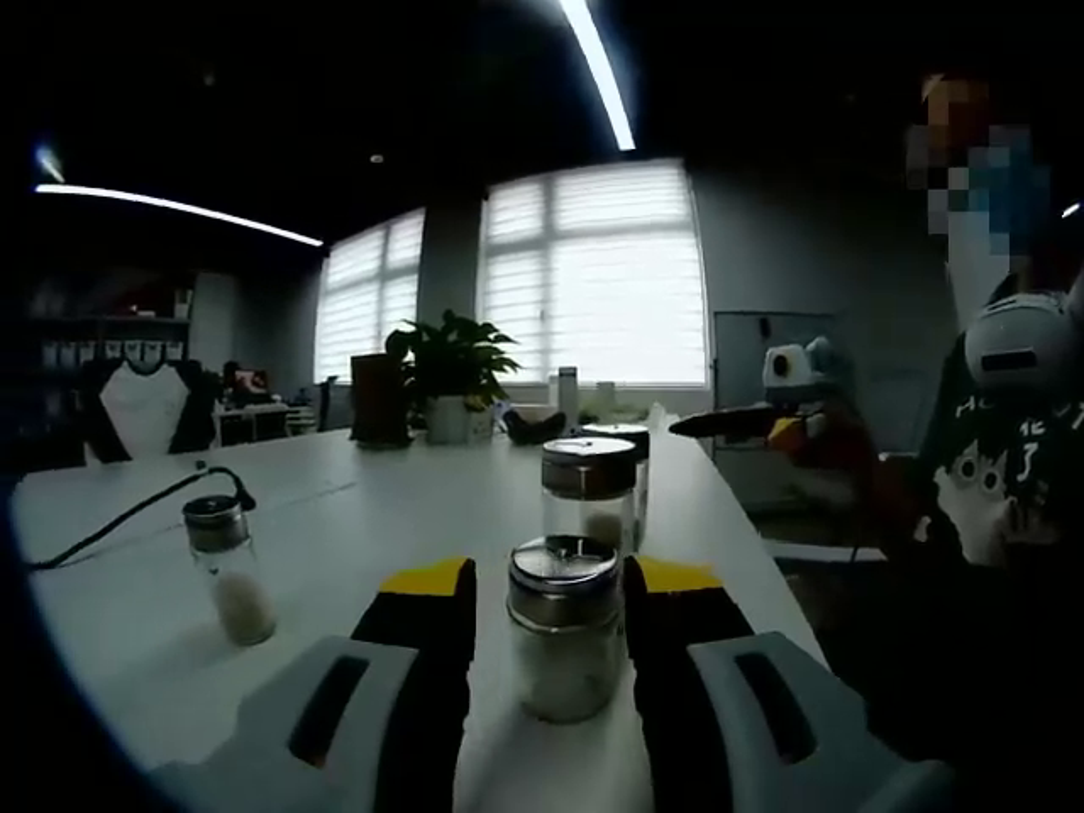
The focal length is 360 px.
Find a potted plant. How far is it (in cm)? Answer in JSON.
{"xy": [453, 359], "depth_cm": 93.2}
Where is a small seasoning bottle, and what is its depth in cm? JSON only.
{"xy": [588, 473], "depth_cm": 18.4}
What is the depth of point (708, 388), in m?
2.191
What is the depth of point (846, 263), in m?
1.730
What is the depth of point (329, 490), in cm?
46.3
